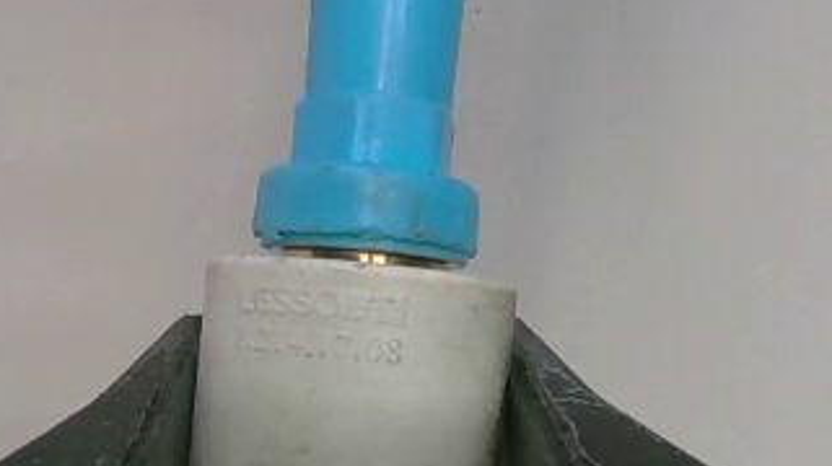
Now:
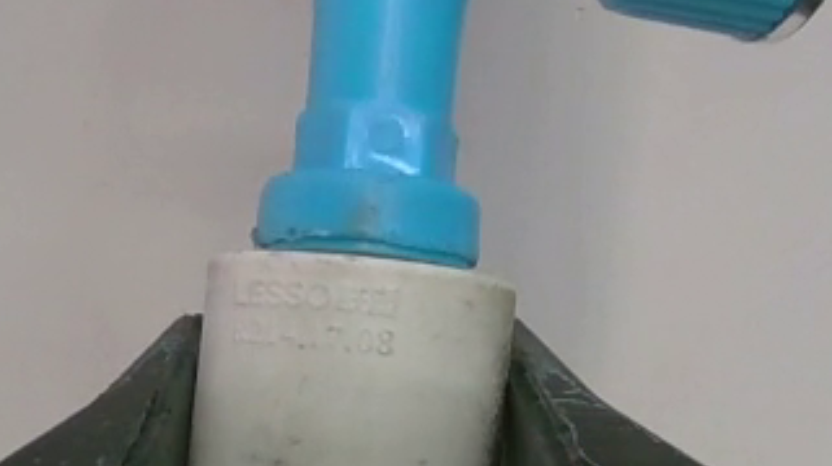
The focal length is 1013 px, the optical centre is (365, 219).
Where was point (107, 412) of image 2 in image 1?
on the gripper
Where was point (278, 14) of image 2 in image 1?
[184, 22]
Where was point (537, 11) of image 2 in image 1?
hidden
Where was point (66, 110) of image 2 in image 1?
out of view
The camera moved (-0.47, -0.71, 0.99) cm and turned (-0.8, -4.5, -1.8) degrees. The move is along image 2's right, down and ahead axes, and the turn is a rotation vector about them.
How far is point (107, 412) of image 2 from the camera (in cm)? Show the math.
Match in image 1: it moves with the camera, so can't triangulate
Depth by eye ≈ 10.6 cm
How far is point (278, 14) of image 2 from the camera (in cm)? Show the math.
Match in image 1: (184, 22)
Lens distortion: small
Without the rotation = (184, 22) rotated by (0.8, 4.5, 1.8) degrees = (271, 5)
Disparity in y = 5 − 14 = -9 px, too small to triangulate
Depth by eye ≈ 51.2 cm
